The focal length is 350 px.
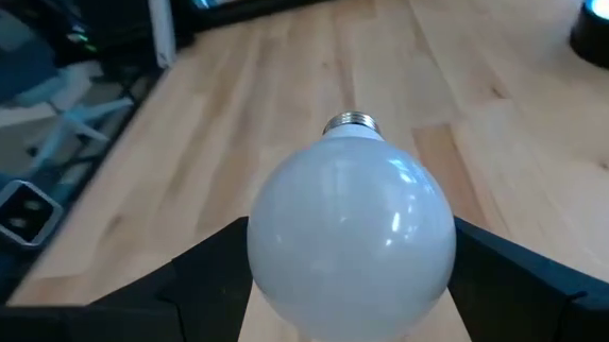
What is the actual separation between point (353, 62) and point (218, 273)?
0.356 m

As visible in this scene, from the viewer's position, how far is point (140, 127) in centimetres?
40.5

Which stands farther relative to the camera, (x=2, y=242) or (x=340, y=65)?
(x=340, y=65)

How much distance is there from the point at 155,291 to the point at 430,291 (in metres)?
0.062

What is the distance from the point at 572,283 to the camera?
0.062 metres

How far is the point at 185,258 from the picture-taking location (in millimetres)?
77

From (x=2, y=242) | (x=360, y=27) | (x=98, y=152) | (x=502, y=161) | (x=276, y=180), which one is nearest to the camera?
(x=276, y=180)

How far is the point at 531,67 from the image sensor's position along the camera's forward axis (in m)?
0.303

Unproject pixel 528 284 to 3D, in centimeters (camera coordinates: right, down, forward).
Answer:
(4.3, 2.2, 6.4)

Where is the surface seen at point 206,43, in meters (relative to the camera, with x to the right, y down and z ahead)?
(-0.155, -0.203, 0.554)

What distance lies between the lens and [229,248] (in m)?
0.083

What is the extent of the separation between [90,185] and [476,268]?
0.366m

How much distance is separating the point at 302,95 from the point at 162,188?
0.548ft

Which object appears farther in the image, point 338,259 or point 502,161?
point 502,161

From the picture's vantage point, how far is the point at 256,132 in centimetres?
33.9

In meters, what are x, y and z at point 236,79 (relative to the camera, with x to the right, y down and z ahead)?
(-0.085, -0.115, 0.436)

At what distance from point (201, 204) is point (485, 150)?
0.223 metres

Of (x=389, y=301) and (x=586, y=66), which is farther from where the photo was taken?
(x=586, y=66)

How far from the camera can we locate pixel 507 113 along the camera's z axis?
0.882ft

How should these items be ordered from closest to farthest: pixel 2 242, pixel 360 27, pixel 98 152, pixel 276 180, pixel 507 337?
pixel 507 337, pixel 276 180, pixel 2 242, pixel 98 152, pixel 360 27

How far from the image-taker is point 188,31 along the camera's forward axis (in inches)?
23.31

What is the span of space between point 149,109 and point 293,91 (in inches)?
7.49

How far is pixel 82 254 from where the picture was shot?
0.278m
